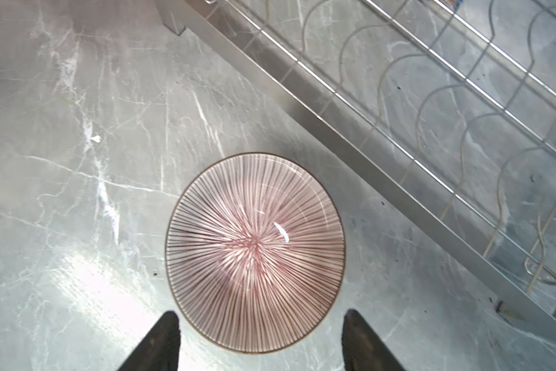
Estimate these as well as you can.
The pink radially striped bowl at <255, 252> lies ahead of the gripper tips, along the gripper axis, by 11.0 cm.
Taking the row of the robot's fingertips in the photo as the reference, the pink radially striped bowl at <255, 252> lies above it.
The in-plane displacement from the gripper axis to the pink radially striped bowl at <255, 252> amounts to 0.6 cm left and 6.9 cm down.
